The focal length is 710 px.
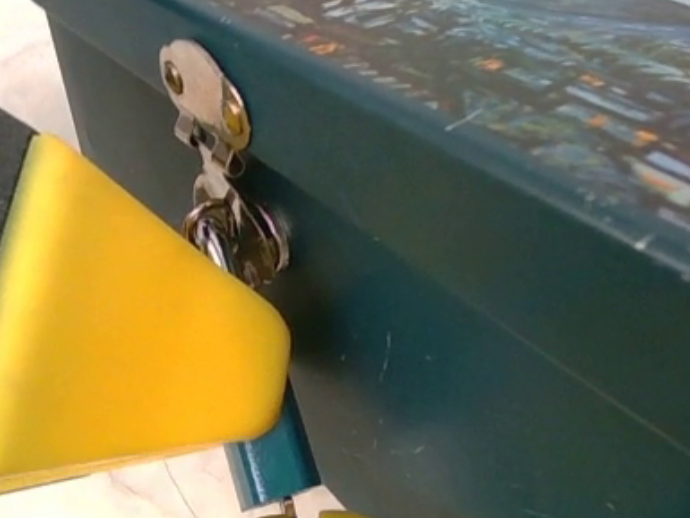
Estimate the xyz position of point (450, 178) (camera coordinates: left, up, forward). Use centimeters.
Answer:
(-1.0, 0.8, 7.1)

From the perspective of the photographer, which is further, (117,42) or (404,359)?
(117,42)

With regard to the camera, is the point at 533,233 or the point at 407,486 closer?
the point at 533,233

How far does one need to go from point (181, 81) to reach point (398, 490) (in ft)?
0.245

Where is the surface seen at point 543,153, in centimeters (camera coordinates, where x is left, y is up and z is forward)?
(-1.8, 1.0, 6.7)

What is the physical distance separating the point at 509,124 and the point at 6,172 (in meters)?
0.051

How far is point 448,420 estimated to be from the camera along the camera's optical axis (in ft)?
0.319

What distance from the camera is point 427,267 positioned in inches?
3.14

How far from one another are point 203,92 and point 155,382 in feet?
0.148

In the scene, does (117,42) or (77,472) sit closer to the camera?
(77,472)

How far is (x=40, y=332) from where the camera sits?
6.7cm

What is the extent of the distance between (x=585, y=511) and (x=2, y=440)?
64 millimetres

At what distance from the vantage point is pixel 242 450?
9.6cm

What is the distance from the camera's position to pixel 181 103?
109mm

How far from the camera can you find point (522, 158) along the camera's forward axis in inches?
2.59

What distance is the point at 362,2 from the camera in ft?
0.323

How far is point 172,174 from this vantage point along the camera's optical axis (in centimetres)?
13.8

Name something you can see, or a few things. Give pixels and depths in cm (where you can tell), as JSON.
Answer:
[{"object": "blue padlock", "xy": [273, 461], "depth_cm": 9.5}, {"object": "starry-night tin", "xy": [542, 124], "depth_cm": 7.1}, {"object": "key", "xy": [289, 508]}]
